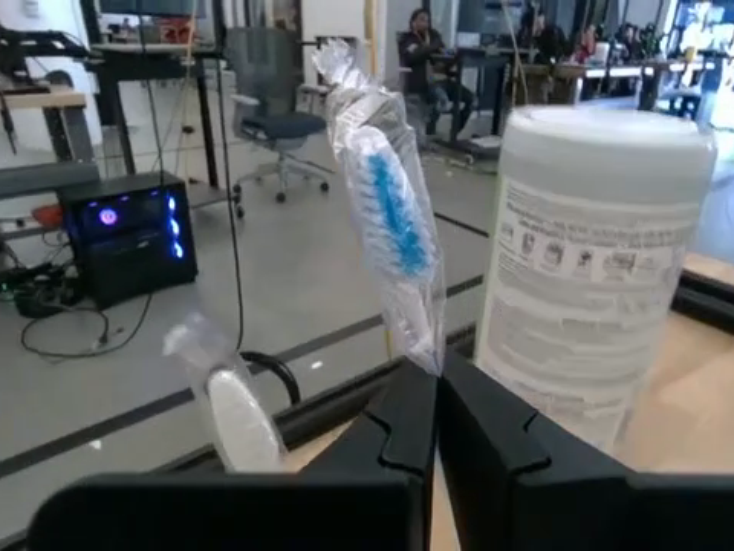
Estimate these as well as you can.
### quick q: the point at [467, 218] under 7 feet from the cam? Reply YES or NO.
NO

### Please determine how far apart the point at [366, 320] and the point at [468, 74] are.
9.5 feet

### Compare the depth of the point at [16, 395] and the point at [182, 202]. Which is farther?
The point at [182, 202]

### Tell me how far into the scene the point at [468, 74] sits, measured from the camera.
13.5 feet

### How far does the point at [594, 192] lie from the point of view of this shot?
0.7 feet

